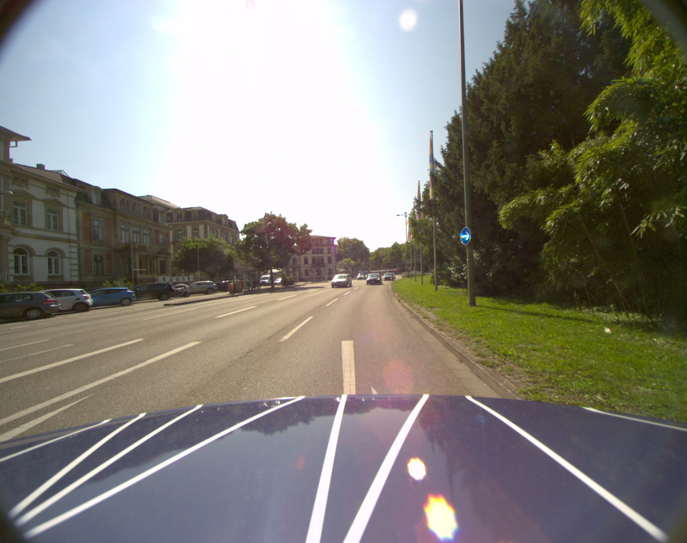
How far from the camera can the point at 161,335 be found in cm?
715

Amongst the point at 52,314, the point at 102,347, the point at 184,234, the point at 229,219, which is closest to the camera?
the point at 102,347

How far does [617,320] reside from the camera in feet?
18.8

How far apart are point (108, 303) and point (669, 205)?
87.4 feet

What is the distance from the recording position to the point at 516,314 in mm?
7143

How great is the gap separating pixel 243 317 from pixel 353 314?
14.4ft

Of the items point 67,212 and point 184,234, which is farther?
point 184,234

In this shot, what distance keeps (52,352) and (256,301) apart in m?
9.98

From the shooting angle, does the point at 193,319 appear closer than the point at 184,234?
Yes

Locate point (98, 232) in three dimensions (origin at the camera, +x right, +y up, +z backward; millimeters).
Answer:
(-29466, 4979, -28806)

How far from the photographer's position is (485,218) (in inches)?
399

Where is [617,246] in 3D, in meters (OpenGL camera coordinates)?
(5.77, 0.58, -5.10)

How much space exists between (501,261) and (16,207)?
3768 centimetres

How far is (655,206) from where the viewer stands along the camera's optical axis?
4208mm

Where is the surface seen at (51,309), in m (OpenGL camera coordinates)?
(-15.69, -1.87, -12.91)

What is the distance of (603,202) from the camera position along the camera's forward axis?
486 centimetres

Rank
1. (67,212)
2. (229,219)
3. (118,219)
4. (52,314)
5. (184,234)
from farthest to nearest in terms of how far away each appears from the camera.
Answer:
(229,219)
(184,234)
(118,219)
(67,212)
(52,314)

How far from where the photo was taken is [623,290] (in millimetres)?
5094

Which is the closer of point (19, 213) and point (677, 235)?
point (677, 235)

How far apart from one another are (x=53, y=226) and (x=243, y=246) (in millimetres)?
17641

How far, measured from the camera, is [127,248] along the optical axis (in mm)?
31200

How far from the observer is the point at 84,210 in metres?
26.9

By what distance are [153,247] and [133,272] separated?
164 inches
